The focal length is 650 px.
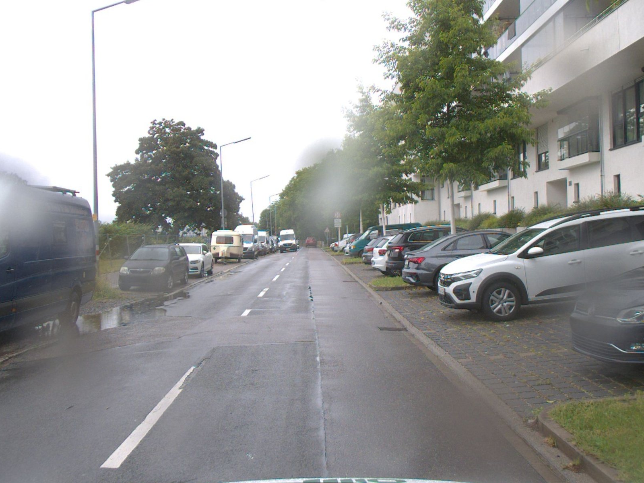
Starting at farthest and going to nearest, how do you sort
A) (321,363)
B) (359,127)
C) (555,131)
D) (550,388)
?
(359,127)
(555,131)
(321,363)
(550,388)

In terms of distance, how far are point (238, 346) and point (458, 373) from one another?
328 cm

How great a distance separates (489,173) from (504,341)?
1080 cm

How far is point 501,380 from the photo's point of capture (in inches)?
278

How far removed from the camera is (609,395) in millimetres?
6109

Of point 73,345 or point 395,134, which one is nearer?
point 73,345

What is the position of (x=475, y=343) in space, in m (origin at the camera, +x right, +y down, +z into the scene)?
(2.20, 1.39, 9.36)

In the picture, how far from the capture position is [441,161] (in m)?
17.9

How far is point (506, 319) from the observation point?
1087cm

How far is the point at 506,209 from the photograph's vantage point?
41143mm

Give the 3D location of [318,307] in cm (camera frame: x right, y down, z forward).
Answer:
(-7, 147, 1523)

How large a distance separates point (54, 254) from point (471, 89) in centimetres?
1113

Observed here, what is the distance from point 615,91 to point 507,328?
19071 millimetres

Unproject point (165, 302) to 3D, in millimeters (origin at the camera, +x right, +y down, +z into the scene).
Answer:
(-5235, 1943, 21727)

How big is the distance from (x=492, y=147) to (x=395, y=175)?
17569mm

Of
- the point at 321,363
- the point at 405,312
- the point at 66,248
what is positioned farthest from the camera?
the point at 405,312

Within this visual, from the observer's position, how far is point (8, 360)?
953 centimetres

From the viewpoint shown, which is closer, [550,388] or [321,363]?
[550,388]

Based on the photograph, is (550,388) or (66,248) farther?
(66,248)

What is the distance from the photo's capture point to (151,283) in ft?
70.6

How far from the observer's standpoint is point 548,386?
21.8 feet

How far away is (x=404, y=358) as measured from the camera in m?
8.63

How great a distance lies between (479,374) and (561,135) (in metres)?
27.2
